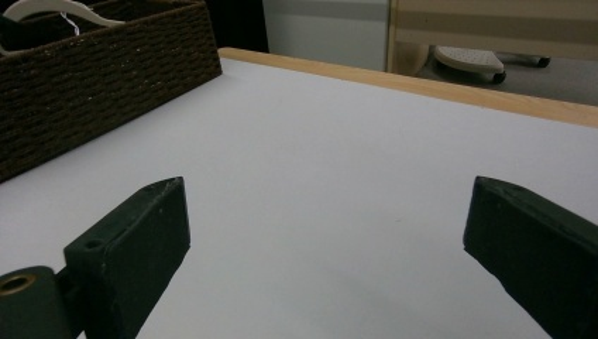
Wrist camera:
**Say which is more distant from the camera: the point at column 184, row 108 or the basket near column 90, row 92.**
The point at column 184, row 108.

**Hey, which is nearer the camera, the point at column 261, row 310 or the point at column 559, row 62?**
The point at column 261, row 310.

**What's the distance from my viewpoint to the point at column 540, row 117?**
Approx. 0.372 m.

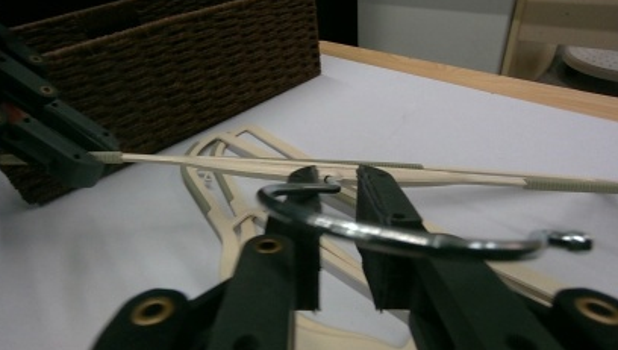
**Say which is more distant from the camera: the point at column 68, row 246 or the point at column 114, row 158.**
The point at column 68, row 246.

**Hey, which is nearer the camera, the point at column 182, row 114 or the point at column 344, row 341?**
The point at column 344, row 341.

**What's the distance from my viewpoint to the point at column 194, row 84?**
Approx. 0.358 m.

